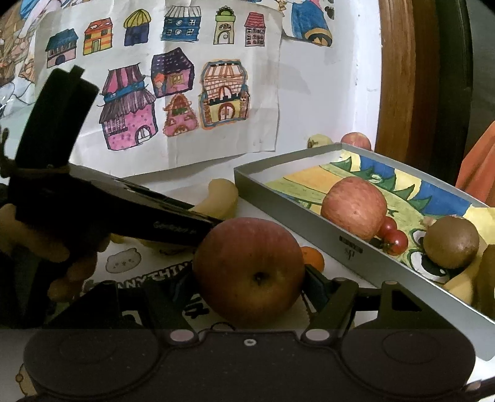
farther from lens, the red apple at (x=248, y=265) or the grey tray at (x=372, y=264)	The grey tray.
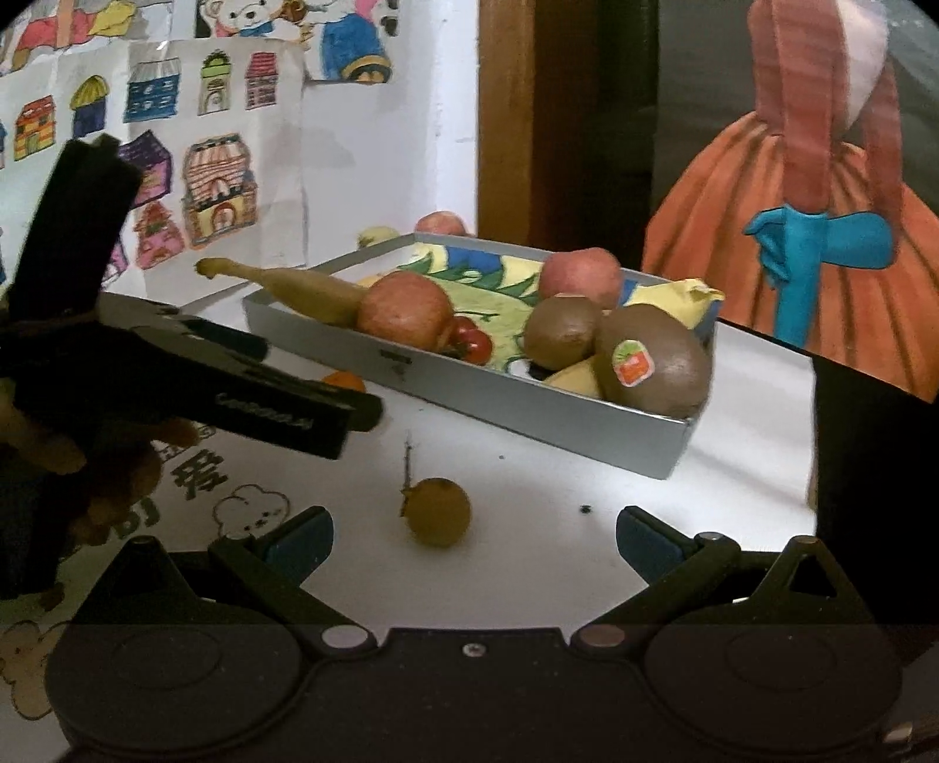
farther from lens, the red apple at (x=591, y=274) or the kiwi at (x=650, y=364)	The red apple.
